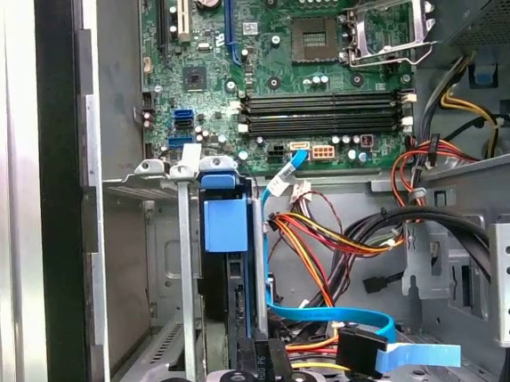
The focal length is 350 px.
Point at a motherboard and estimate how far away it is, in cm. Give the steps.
Position in the image: (251, 79)
Edges: (142, 87), (411, 87)
Apparent size = 411 - 142 = 269 px
Real size: about 24.4 cm
Distance = focal length * real size / apparent size = 350 * 24.4 / 269 = 31.7 cm
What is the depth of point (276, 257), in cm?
33.0
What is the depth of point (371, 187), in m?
0.321
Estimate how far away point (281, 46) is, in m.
0.318
